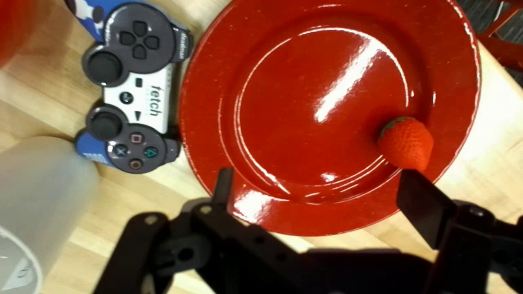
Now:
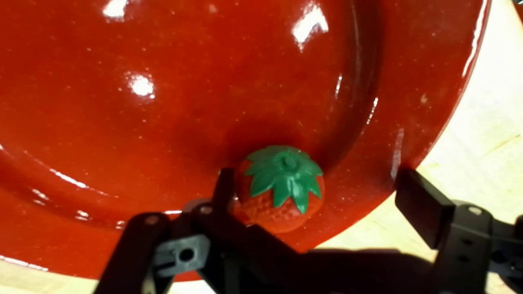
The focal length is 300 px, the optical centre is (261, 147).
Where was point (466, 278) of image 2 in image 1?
on the gripper
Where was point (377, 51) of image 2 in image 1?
[431, 96]
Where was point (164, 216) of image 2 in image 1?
on the gripper
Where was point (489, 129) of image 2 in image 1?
[503, 136]
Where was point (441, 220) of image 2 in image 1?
on the gripper
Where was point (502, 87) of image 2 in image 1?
[505, 111]
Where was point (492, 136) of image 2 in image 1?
[506, 140]
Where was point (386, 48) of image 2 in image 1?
[436, 95]
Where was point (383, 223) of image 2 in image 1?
hidden
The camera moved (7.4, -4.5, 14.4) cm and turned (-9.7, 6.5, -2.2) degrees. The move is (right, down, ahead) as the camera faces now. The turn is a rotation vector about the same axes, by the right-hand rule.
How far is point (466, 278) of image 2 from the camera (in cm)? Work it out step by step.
In image 1: it moves with the camera, so can't triangulate
Depth by eye ≈ 7.4 cm
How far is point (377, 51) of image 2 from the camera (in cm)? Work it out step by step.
In image 1: (431, 96)
Lens distortion: small
Without the rotation = (431, 96) rotated by (9.7, -6.5, 2.2) degrees = (397, 52)
Parallax in x = 397 − 377 = 20 px
Pixels from centre = 397 − 261 = 136 px
Depth = (focal length × move right − pixels from centre × move ahead) ÷ parallax = (300 × 7.4 − 136 × 14.4) ÷ 20 = (2220 − 1958.4) ÷ 20 = 261.6 ÷ 20 = 13.1 cm
